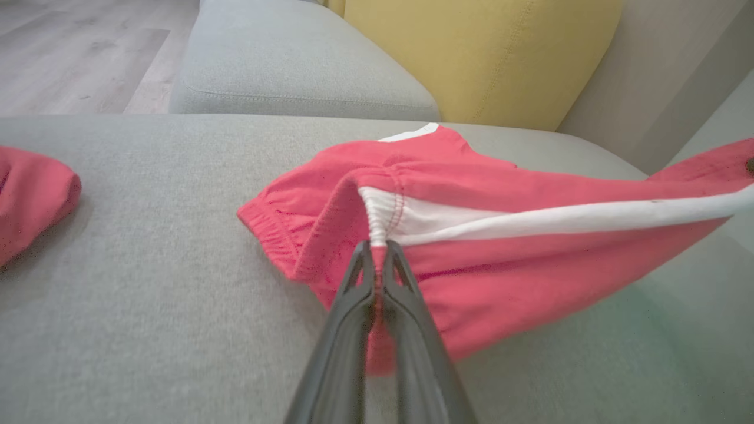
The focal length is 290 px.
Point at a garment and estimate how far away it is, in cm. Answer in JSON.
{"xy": [525, 240], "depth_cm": 11.7}
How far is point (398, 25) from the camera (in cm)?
90.3
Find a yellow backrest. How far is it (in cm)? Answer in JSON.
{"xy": [501, 55], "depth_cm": 58.2}
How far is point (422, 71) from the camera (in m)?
0.797
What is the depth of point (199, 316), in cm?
16.7
